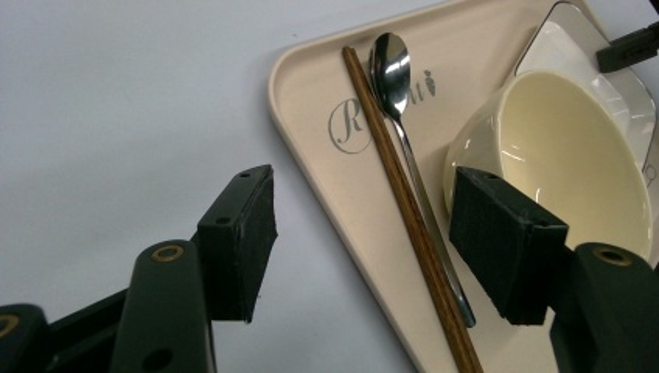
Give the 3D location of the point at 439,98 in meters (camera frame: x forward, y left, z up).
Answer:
(0.240, -0.078, 0.063)

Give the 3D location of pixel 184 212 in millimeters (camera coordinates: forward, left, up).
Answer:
(153, 66, -12)

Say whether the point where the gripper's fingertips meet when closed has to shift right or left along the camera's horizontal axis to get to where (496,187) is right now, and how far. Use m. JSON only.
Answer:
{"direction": "right", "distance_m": 0.035}

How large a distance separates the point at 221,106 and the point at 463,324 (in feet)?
0.595

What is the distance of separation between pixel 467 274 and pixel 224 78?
0.182m

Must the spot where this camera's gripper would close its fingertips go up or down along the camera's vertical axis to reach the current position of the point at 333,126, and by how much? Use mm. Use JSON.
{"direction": "up", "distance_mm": 37}

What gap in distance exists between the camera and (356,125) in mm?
204

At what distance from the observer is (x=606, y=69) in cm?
32.1

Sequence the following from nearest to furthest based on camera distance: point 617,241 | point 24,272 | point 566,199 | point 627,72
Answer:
point 24,272, point 617,241, point 566,199, point 627,72

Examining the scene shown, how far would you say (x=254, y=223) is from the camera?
85 millimetres

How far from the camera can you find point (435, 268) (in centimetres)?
19.6

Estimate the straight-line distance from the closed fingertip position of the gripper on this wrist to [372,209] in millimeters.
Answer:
83

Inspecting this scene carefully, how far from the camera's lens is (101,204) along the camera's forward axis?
0.141 metres

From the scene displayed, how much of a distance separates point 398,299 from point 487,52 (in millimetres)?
220

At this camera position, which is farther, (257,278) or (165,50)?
(165,50)

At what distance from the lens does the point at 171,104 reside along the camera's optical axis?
0.164m

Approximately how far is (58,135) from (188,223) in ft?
0.211

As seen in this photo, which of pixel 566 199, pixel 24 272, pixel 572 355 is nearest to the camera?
pixel 572 355

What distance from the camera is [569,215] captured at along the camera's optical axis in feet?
0.715

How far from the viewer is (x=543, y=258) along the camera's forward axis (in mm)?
73

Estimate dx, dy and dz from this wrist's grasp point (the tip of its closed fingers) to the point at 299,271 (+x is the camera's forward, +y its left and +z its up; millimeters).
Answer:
(56, 25, -40)

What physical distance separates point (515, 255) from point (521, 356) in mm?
181

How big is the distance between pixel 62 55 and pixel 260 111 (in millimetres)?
90

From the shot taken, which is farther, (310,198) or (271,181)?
(310,198)

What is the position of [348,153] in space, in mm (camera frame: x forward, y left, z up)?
(196, -11, 19)

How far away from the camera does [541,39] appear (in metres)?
0.321

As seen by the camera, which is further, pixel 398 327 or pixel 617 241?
pixel 617 241
